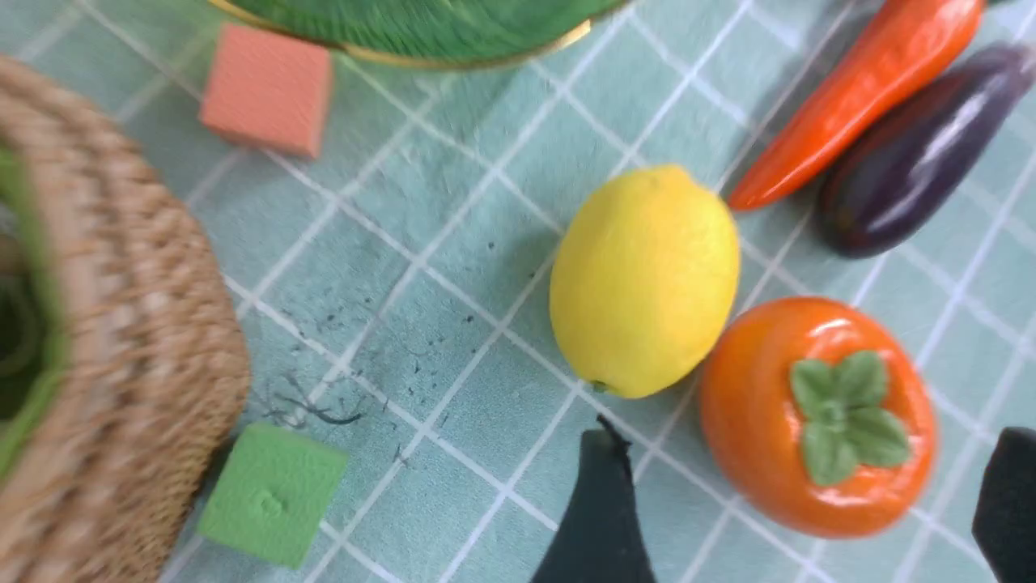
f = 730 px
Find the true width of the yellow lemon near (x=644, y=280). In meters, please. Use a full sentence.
To grasp the yellow lemon near (x=644, y=280), the gripper must open about 0.064 m.
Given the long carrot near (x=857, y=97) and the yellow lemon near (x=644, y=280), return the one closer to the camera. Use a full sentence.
Comparing the long carrot near (x=857, y=97) and the yellow lemon near (x=644, y=280), the smaller distance from the camera belongs to the yellow lemon.
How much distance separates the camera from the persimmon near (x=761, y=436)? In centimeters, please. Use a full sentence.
Seen from the camera, the persimmon near (x=761, y=436) lies at a depth of 24.8 cm.
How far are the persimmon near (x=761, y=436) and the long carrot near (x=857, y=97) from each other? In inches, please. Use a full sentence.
distance from the persimmon near (x=761, y=436) to the long carrot near (x=857, y=97) is roughly 6.4 in
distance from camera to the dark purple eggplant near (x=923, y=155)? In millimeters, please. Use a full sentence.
Along the camera's viewing axis, the dark purple eggplant near (x=923, y=155) is 301 mm out.
